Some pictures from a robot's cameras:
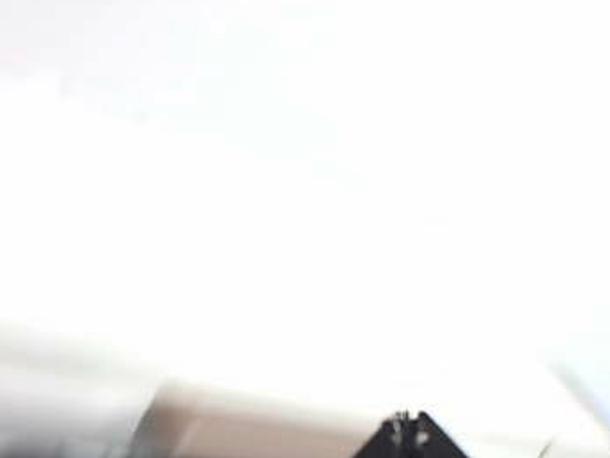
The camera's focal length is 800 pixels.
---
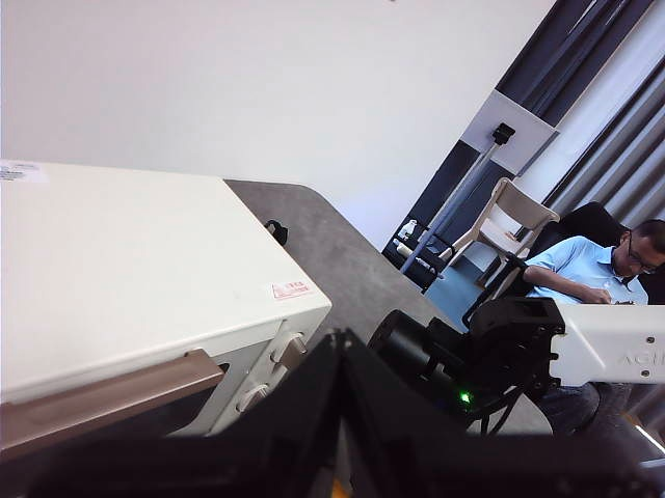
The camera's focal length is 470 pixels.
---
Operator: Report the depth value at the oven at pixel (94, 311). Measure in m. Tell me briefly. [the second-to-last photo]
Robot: I'd say 0.269 metres.
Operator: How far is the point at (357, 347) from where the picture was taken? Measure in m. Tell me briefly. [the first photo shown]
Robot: That's 0.343 metres.
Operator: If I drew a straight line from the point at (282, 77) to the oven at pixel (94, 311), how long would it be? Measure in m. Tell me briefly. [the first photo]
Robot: Approximately 0.558 metres.
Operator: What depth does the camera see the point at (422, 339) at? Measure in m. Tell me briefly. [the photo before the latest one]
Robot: Roughly 0.390 metres.
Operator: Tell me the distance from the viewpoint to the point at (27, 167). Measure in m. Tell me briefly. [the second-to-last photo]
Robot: 0.325 metres or so.
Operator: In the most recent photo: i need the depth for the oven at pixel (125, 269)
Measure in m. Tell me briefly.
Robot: The camera is 0.327 metres from the oven at pixel (125, 269).
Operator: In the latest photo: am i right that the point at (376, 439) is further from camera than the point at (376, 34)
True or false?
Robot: False.
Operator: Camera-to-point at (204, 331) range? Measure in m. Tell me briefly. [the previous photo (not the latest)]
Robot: Looks like 0.291 metres.
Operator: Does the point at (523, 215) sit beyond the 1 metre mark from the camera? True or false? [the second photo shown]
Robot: True.
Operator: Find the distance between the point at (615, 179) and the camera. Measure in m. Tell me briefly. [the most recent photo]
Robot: 2.880 metres or so.
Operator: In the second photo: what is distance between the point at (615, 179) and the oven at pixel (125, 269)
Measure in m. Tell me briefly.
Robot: Around 3.164 metres, point to point.
